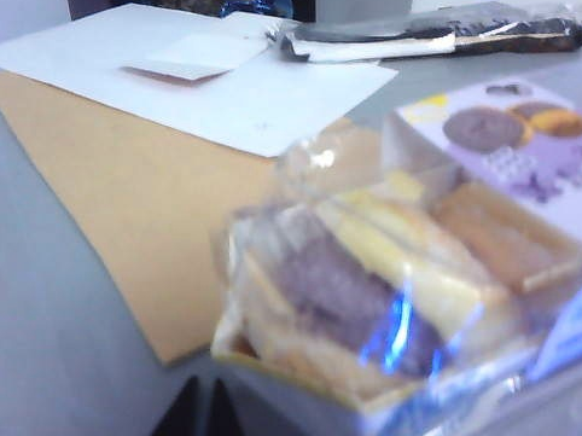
Input: Exercise: find the lateral displacement from the fingertips to the dark wrapped packet located at (x=436, y=32). Measure in cm. A rough figure will do.
Output: 12 cm right
Input: how far till the fingertips are even with the dark wrapped packet located at (x=436, y=32)
Measure in cm. A rough figure will do.
Output: approximately 30 cm
Input: Need the left-right offset of the tan envelope located at (x=141, y=203) wrt the fingertips. Measure in cm. A rough figure will do.
Output: 4 cm left
